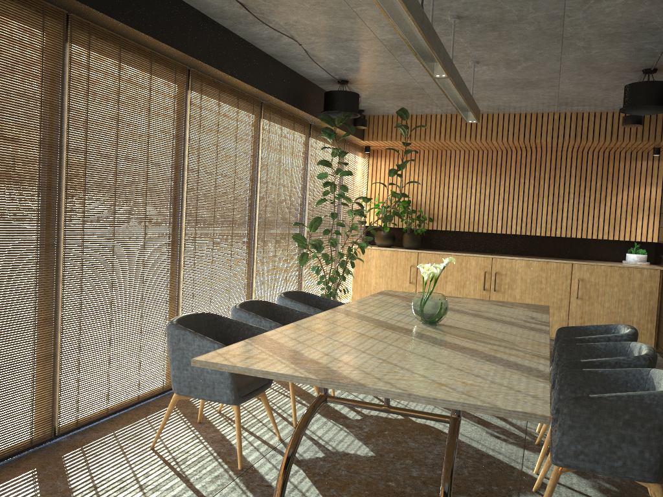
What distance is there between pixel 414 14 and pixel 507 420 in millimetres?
3626

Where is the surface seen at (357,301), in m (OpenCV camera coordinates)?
(0.25, 0.52, 5.67)

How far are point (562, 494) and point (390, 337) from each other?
59.4 inches

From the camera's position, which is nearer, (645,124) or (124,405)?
(124,405)

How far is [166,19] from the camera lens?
4.65 meters

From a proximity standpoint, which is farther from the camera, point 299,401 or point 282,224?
point 282,224

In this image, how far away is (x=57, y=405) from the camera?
4185mm

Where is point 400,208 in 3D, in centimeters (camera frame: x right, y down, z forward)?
(127, -73, 1059)

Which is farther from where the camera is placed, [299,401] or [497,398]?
[299,401]

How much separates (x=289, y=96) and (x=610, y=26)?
11.5 ft

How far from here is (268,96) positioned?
254 inches

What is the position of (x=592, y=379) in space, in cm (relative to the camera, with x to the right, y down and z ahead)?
(165, 83, 363)

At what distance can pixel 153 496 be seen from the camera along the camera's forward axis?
3.46 m

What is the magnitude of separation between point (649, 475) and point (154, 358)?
12.9ft

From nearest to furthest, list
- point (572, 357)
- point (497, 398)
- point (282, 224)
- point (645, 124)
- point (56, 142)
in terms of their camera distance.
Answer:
1. point (497, 398)
2. point (56, 142)
3. point (572, 357)
4. point (282, 224)
5. point (645, 124)

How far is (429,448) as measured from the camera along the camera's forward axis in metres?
4.43

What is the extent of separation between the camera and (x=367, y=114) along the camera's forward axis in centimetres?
951

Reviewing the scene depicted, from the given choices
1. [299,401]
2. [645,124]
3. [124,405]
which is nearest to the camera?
[124,405]

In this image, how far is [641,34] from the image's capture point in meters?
5.06

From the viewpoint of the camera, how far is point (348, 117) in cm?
727

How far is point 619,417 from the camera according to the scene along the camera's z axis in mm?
3043

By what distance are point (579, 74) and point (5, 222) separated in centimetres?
589

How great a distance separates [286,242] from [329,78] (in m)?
2.18
